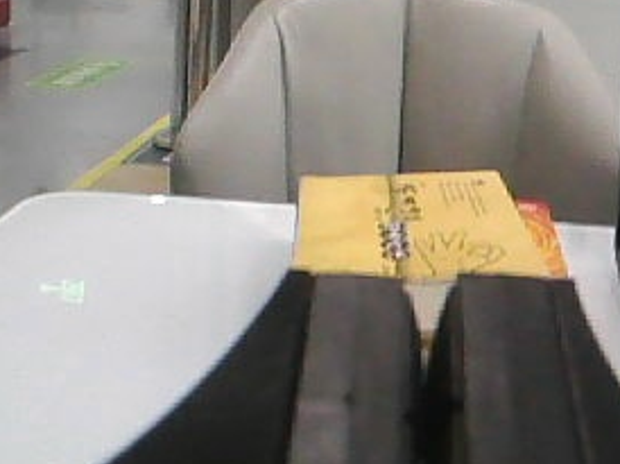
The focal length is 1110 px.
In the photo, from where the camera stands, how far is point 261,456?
8.7 cm

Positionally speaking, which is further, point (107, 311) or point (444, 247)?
point (107, 311)

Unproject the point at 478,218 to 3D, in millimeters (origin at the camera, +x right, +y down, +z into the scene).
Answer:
(108, -8, 709)

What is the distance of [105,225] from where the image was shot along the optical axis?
2.936 feet

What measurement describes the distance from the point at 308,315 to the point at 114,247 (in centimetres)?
75.7

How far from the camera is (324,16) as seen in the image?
3.912 feet

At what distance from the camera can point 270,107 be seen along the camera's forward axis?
116.3cm

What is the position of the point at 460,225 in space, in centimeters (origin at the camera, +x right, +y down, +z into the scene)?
(9.4, -0.4, 69.6)

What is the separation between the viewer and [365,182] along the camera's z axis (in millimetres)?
793

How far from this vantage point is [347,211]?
0.74 meters

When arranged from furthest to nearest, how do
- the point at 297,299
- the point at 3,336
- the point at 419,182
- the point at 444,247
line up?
the point at 419,182, the point at 3,336, the point at 444,247, the point at 297,299

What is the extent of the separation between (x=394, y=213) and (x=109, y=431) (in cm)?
23.1

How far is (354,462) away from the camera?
0.285ft

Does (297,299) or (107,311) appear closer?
(297,299)

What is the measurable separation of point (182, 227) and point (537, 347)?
800mm

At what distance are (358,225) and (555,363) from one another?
607mm

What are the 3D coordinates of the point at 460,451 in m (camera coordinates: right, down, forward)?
(0.012, 0.017, 0.088)

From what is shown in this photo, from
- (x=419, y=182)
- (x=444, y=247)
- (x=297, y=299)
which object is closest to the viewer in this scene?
(x=297, y=299)

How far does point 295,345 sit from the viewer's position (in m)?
0.10

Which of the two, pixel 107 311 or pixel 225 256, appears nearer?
pixel 107 311

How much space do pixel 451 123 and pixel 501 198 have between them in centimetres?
47.0

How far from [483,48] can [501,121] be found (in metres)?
0.08

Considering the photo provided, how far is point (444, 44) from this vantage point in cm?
120.7
